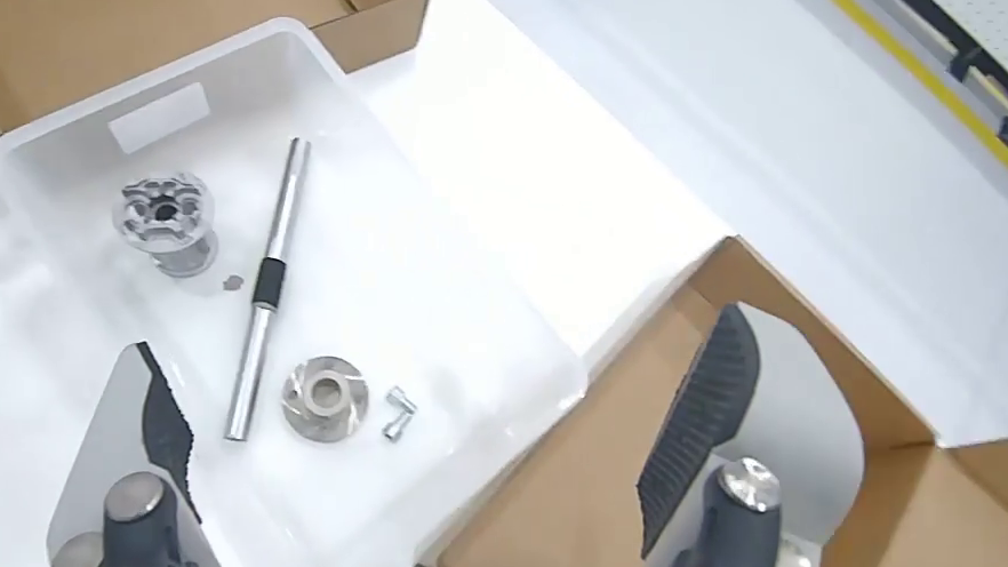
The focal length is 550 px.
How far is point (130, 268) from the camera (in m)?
0.36
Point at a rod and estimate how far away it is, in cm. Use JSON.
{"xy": [265, 292], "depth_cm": 35.3}
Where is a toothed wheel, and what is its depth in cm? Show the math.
Pixel: (162, 215)
Edges: (121, 234), (212, 220)
Apparent size = √((212 - 121)² + (234 - 220)²) = 92 px
Actual size ≈ 5.2 cm
Depth = focal length × actual size / apparent size = 550 × 5.2 / 92 = 31.1 cm
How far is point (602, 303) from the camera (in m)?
0.42
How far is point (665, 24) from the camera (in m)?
1.20
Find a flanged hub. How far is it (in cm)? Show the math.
Pixel: (322, 397)
Edges: (281, 399), (368, 399)
Apparent size = 368 - 281 = 87 px
Actual size ≈ 5.4 cm
Depth = focal length × actual size / apparent size = 550 × 5.4 / 87 = 34.1 cm
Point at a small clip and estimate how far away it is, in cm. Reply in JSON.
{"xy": [394, 432], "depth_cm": 35.4}
